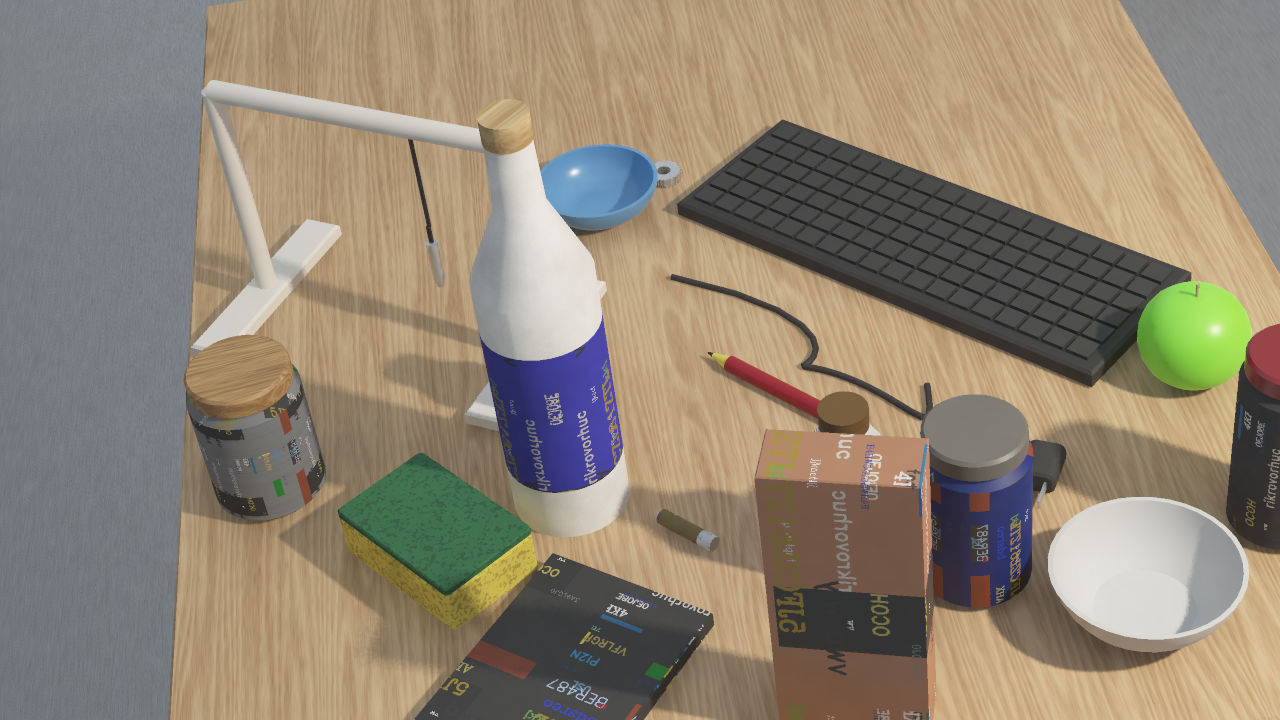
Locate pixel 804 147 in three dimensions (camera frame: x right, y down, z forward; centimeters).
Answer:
(12.6, -16.3, 164.1)

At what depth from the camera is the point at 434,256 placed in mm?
1483

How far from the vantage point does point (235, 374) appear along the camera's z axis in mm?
1363

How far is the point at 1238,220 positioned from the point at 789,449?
573 millimetres

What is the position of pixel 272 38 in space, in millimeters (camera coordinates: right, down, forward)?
(-323, -283, 1881)

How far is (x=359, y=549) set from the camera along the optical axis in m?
1.36

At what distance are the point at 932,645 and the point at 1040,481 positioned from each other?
0.634 ft

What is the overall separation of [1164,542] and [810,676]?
0.815 ft

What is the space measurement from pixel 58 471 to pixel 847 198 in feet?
3.91

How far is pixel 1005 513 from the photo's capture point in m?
1.23

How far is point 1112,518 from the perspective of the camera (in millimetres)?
1289

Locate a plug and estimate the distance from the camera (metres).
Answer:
(1046,466), 1.349 metres

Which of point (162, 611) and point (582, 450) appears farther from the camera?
point (162, 611)

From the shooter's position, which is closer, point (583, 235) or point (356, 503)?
point (356, 503)

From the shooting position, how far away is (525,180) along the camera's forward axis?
121.9cm

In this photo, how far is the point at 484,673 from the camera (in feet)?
4.19

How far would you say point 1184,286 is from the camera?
1392 mm

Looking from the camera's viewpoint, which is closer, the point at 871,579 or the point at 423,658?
the point at 871,579
